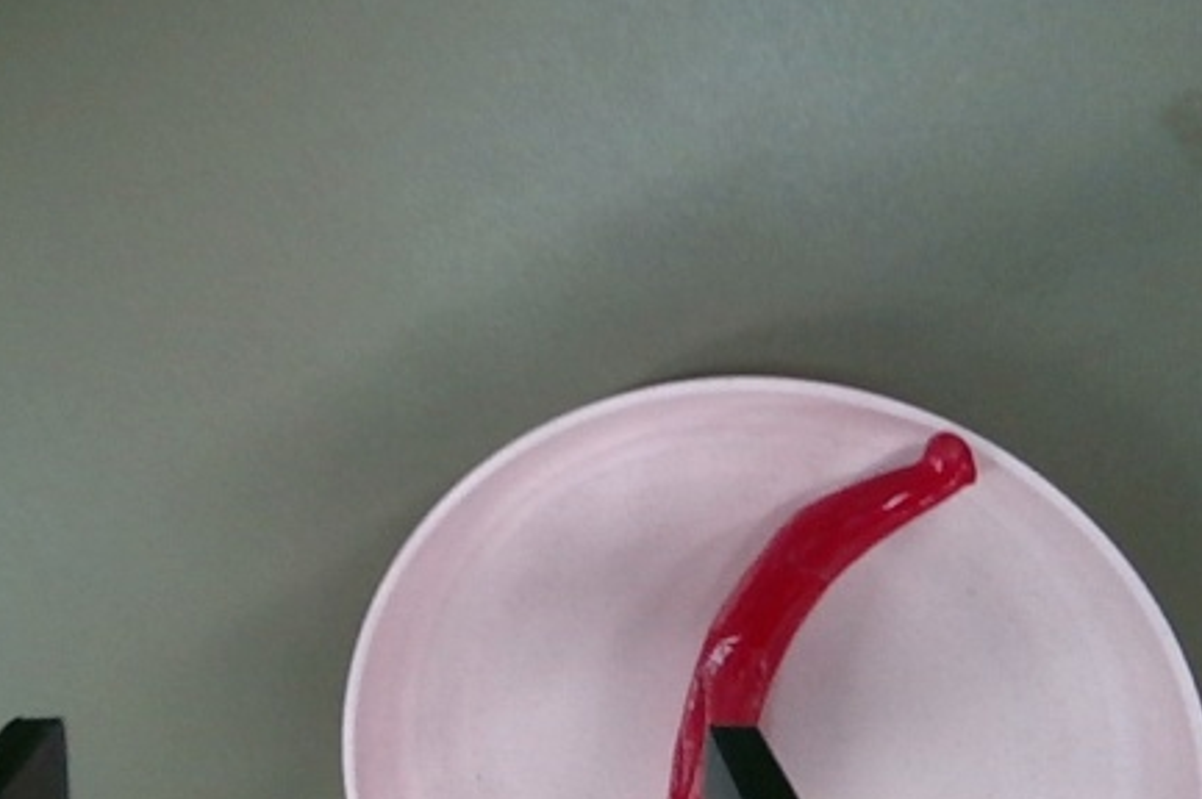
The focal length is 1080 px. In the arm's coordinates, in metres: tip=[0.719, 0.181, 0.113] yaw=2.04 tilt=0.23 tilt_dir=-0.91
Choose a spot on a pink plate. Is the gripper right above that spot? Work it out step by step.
Pink plate: at (984, 717)
Where the gripper would land: (515, 531)
Error right in the image ≈ 0.112 m
Error up in the image ≈ -0.042 m
Image right, in the arm's axes = (cos(yaw), sin(yaw)) = (cos(2.04), sin(2.04)) = (-0.452, 0.892)
Image up, in the arm's axes = (-sin(yaw), cos(yaw)) = (-0.892, -0.452)
Move = error right × image right + error up × image up = 0.112 × (-0.452, 0.892) + (-0.042) × (-0.892, -0.452) = (-0.013, 0.119) m
Goal = tip + move = (0.719, 0.181) + (-0.013, 0.119) = (0.706, 0.300) m
Distance to move = √((-0.013)² + 0.119²) = 0.120 m
Lined up (within 0.02 m)? 0.120 ≥ 0.02, so no
